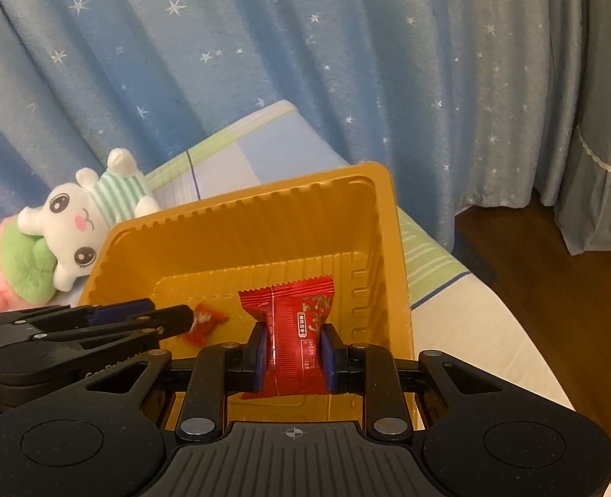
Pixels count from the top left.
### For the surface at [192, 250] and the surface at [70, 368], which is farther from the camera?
The surface at [192, 250].

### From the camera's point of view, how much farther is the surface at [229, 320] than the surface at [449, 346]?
6.2 cm.

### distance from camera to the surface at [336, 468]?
4.6 cm.

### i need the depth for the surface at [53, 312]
16.6 cm.

